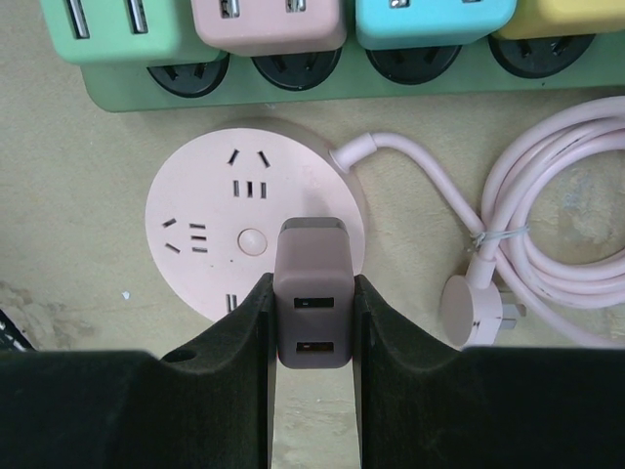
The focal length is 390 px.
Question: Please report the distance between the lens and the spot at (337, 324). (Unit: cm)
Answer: Maybe 12.5 cm.

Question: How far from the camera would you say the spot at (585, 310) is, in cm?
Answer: It's 20.9 cm away.

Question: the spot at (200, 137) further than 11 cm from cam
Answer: yes

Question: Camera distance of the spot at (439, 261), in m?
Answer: 0.207 m.

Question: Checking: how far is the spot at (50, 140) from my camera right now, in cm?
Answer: Depth: 20.6 cm.

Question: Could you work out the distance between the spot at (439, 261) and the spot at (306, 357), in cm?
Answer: ~10.8 cm

